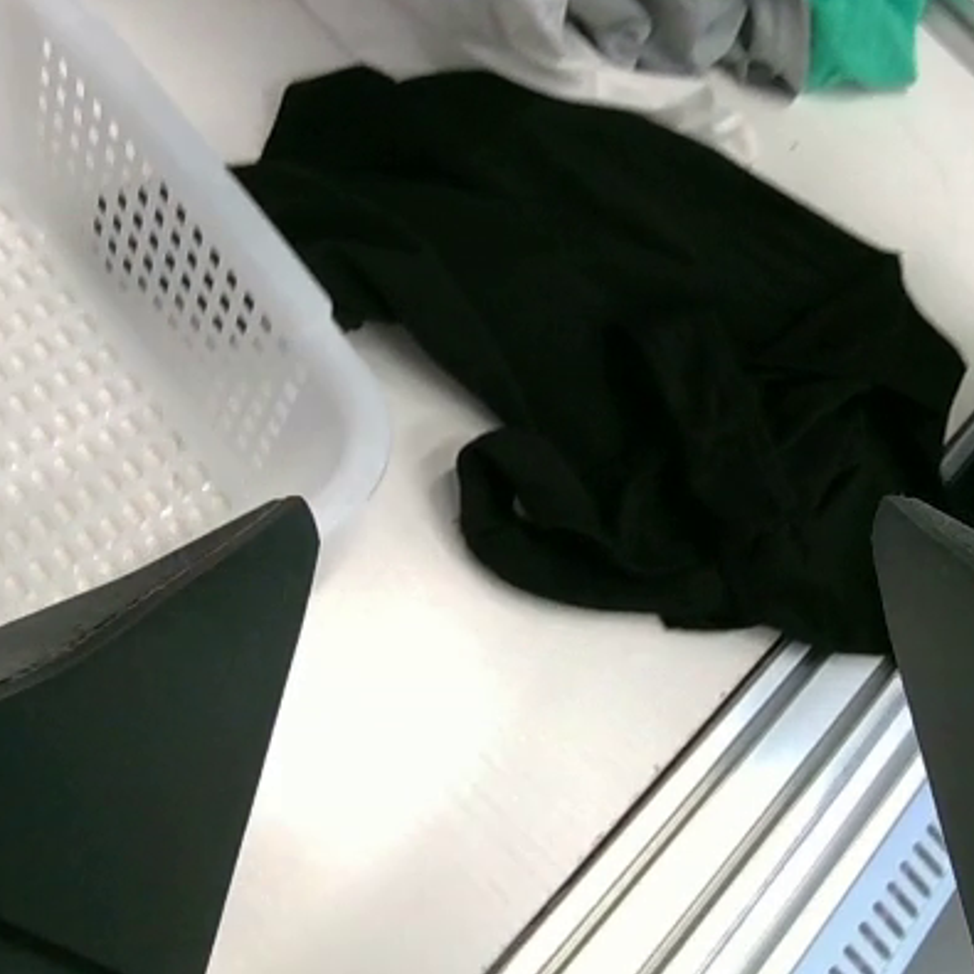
Is it true that the part of the white basket at <72, 353> is anywhere but the right half of the image?
yes

Were the photo reflected across its vertical midline, where would the black garment at <713, 378> end up, right or left?
left

